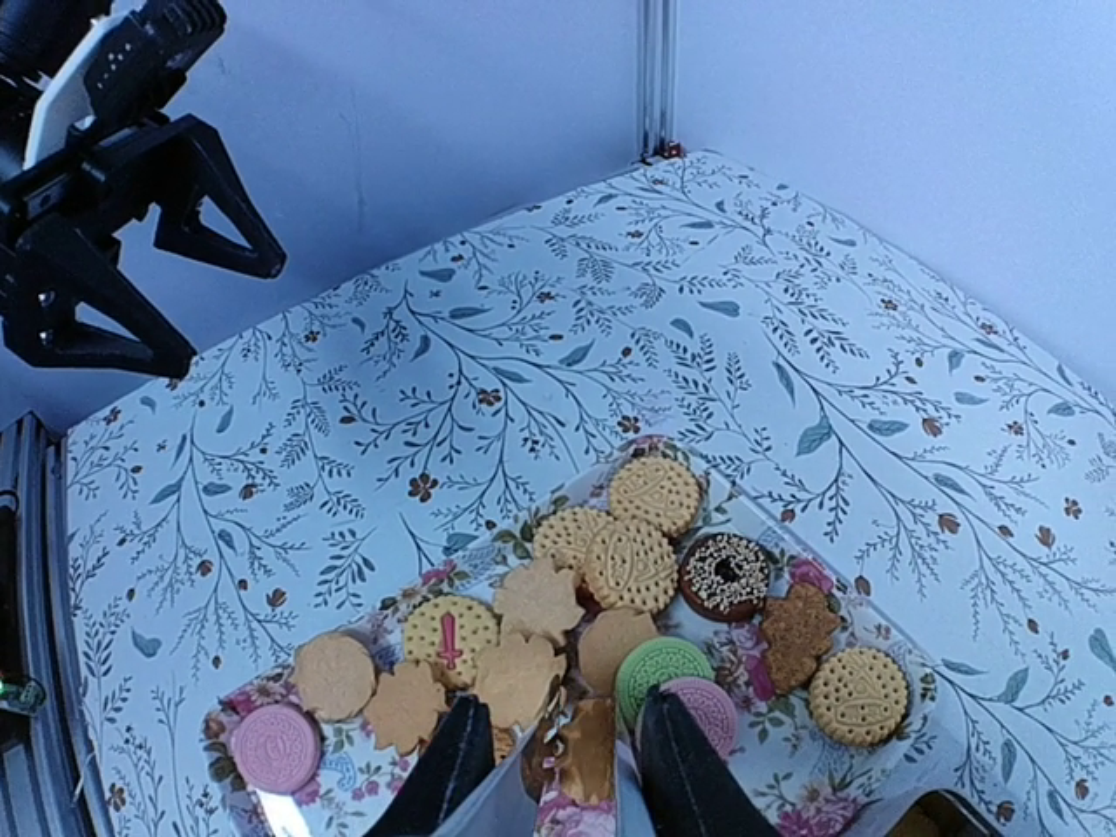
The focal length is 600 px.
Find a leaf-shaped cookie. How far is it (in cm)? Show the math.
Position in the image: (536, 600)
Opposite edges: (532, 633), (549, 558)
Size in the image = sqrt((549 - 532)**2 + (633 - 558)**2) = 77 px
Real size ~ 3.5 cm
Depth = focal length * real size / size in the image = 600 * 3.5 / 77 = 27.3 cm
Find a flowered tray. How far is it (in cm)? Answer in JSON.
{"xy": [811, 783], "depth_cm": 20.7}
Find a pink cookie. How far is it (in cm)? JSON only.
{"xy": [276, 741], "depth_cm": 22.4}
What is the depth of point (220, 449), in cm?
35.7
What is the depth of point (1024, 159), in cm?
33.0
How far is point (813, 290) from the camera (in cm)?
43.3
